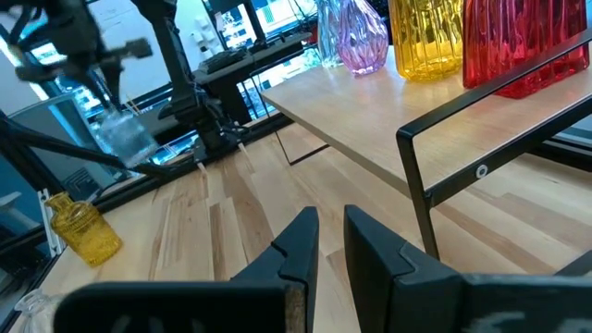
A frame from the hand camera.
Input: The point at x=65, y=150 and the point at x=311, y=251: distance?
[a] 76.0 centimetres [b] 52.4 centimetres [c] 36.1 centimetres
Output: [a]
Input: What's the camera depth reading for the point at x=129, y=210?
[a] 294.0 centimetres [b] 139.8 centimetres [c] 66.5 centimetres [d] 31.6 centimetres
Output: [c]
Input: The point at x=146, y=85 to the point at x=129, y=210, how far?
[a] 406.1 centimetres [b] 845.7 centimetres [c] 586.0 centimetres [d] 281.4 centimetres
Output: [d]
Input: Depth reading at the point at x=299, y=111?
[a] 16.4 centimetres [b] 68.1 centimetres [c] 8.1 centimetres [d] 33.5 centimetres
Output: [d]
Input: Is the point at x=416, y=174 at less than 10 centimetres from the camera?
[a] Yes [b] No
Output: [b]
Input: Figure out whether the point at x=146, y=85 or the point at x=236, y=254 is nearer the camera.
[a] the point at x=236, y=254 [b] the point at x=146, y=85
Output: [a]
